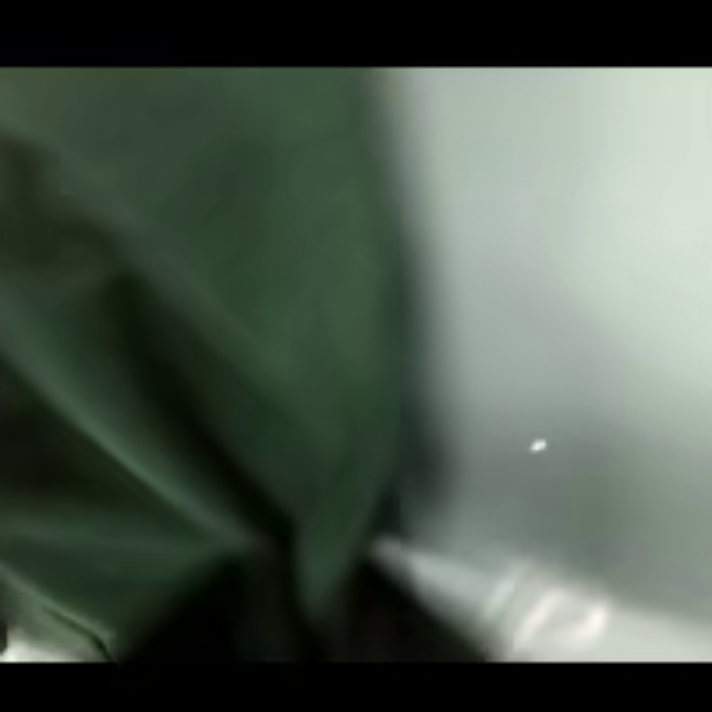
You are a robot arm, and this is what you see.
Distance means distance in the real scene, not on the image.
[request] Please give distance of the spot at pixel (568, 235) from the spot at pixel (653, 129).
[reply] The vector from the spot at pixel (568, 235) to the spot at pixel (653, 129) has a length of 0.017 meters.
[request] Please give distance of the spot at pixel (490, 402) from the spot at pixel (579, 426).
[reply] The vector from the spot at pixel (490, 402) to the spot at pixel (579, 426) has a length of 0.016 meters.
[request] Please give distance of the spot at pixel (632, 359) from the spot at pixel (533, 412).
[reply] The vector from the spot at pixel (632, 359) to the spot at pixel (533, 412) has a length of 0.021 meters.
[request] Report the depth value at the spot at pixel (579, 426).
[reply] The distance from the camera to the spot at pixel (579, 426) comes out to 0.130 meters.
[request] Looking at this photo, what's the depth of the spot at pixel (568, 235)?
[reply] The range from the camera to the spot at pixel (568, 235) is 0.115 meters.
